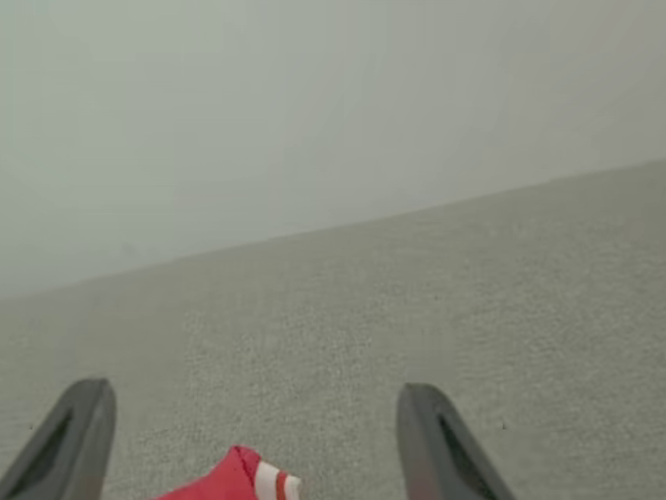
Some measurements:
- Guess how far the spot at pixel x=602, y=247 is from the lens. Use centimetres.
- 35.8 cm
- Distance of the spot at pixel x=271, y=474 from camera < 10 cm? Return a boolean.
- false
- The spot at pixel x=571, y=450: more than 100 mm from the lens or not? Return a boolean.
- true
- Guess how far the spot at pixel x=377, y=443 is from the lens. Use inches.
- 10.0 in
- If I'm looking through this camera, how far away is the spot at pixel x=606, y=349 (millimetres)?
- 284 mm
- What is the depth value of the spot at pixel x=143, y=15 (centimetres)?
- 62.3 cm
